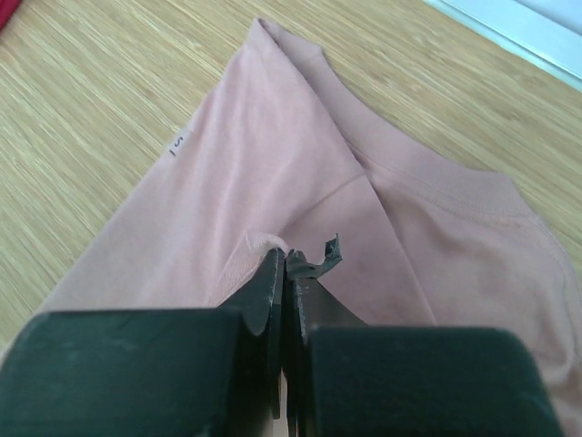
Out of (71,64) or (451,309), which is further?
(71,64)

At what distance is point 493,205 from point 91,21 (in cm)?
29.9

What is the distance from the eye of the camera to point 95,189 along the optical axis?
24.2cm

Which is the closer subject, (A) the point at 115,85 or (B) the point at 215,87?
(B) the point at 215,87

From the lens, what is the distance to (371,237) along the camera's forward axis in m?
0.19

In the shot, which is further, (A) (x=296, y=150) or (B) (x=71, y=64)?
(B) (x=71, y=64)

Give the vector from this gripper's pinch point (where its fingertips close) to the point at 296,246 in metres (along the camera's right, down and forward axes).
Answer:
(0.005, -0.002, 0.048)

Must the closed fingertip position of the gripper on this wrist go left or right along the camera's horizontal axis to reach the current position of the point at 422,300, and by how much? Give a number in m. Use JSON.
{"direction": "right", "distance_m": 0.069}

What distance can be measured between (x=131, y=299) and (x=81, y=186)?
0.09 m

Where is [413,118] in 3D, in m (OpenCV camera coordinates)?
(0.068, -0.056, 0.200)

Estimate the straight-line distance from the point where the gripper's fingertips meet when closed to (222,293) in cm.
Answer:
6.7

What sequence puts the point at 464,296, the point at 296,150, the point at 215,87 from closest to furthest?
the point at 464,296 < the point at 296,150 < the point at 215,87

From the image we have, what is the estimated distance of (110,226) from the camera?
23.0cm

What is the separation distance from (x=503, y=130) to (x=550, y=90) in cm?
3.1

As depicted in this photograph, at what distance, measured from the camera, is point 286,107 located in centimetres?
20.2

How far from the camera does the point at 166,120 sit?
0.774ft

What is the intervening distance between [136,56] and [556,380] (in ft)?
1.01

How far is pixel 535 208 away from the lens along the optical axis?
7.06 inches

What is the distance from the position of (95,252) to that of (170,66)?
0.13 meters

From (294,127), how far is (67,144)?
0.17 metres

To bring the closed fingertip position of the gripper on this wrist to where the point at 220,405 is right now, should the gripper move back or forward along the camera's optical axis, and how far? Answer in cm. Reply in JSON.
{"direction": "back", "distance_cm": 11.6}

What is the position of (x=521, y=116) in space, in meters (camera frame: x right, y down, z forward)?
(0.122, -0.054, 0.187)

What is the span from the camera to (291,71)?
20.1cm

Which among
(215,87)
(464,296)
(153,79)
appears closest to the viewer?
(464,296)

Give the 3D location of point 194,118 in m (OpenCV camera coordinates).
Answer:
(-0.062, -0.062, 0.223)

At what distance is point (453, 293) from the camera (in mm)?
180

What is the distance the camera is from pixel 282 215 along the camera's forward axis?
0.20 metres
